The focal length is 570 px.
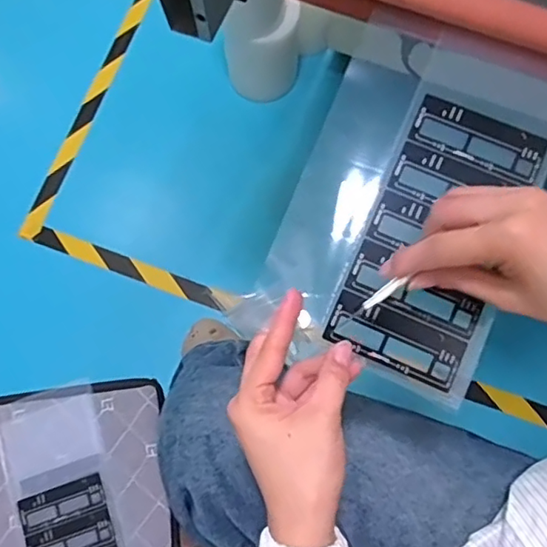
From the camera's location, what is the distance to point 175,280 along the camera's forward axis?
1.127 m

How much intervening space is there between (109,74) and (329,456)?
1.089 metres

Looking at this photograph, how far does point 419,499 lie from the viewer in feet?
1.468

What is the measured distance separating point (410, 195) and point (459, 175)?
35 millimetres

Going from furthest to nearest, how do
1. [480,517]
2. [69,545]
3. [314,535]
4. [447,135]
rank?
1. [69,545]
2. [480,517]
3. [447,135]
4. [314,535]

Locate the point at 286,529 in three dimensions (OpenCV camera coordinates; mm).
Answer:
(8, 143, 322)

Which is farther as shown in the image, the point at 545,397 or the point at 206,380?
the point at 545,397

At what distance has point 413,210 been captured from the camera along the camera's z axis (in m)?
0.379

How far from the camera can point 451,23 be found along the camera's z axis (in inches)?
15.29

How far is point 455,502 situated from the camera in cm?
44.9

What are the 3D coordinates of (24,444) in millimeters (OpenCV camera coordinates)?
(-265, 182, 613)

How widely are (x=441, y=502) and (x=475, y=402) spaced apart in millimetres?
628

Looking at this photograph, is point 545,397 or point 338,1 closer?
point 338,1

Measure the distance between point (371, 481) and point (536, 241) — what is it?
0.831 ft

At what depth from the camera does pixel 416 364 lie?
36.7cm

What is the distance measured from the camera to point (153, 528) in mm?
586

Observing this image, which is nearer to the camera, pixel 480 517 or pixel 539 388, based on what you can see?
pixel 480 517

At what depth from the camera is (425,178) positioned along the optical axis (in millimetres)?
380

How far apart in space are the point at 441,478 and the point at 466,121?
27.4 centimetres

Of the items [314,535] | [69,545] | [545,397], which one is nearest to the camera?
[314,535]

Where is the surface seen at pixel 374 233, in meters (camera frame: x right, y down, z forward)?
(0.066, -0.026, 0.377)

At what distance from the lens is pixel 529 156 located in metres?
0.378

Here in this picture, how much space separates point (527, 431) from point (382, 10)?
86.3 centimetres
